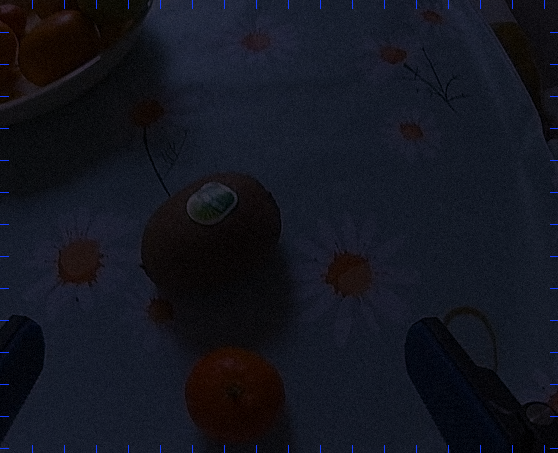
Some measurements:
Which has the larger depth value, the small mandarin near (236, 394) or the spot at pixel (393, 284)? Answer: the spot at pixel (393, 284)
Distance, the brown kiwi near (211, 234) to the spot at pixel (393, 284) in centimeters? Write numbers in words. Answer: nine centimetres
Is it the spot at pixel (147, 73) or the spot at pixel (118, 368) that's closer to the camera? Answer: the spot at pixel (118, 368)
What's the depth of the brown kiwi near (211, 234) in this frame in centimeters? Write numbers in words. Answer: seventeen centimetres
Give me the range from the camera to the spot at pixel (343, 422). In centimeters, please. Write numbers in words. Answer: seventeen centimetres
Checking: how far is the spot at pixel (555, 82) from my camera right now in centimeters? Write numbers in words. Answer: seventy-two centimetres
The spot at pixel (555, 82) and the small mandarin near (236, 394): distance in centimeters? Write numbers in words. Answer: ninety centimetres
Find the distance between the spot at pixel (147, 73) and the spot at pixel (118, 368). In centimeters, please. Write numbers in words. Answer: nineteen centimetres
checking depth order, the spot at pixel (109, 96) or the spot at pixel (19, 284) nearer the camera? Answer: the spot at pixel (19, 284)
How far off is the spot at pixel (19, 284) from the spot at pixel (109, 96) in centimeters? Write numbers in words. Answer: fourteen centimetres
